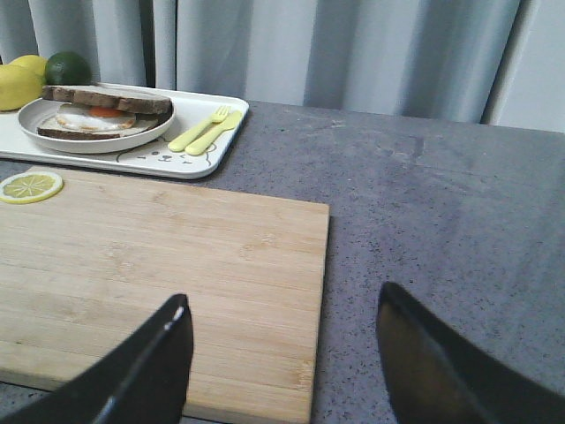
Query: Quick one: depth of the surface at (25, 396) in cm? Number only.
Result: 27.0
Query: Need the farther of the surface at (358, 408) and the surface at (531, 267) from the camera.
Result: surface at (531, 267)
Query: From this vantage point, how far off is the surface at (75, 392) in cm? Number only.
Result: 7.1
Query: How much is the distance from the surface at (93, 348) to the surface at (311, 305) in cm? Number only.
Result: 15.2
